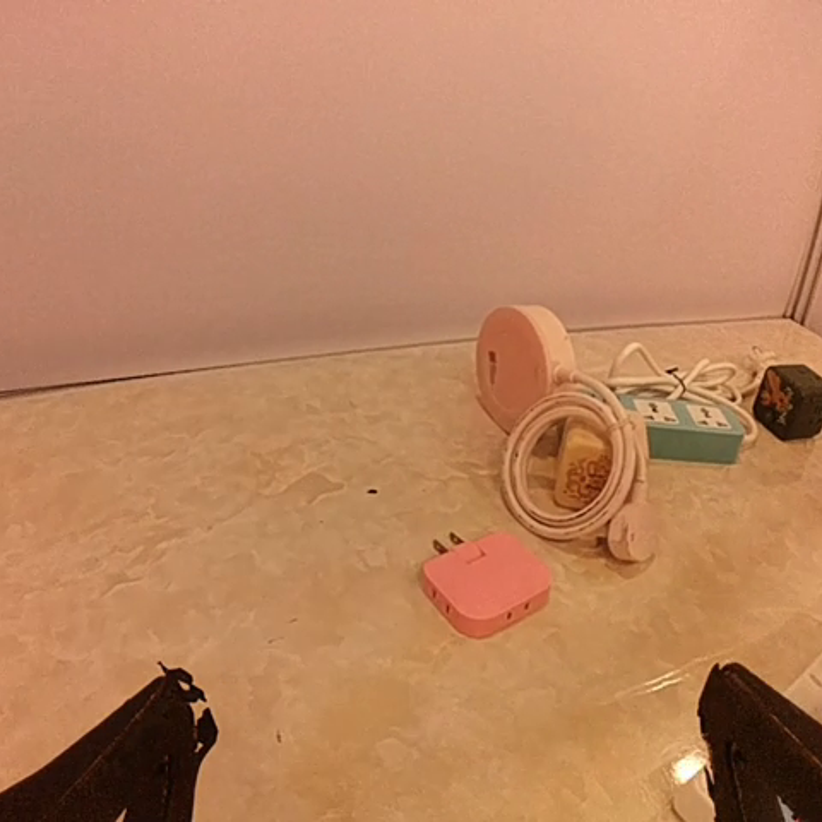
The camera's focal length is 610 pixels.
A robot computes the horizontal offset from the adapter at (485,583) to the teal power strip in image pixels, with x increasing rightward. Is that offset negative or positive?
Answer: positive
If you index the photo as a matrix with rows counted from the top, does the adapter sit in an earlier row than the teal power strip?
Answer: no
If the image were cropped to keep only x >= width / 2, would the teal power strip be cut out?
Answer: no
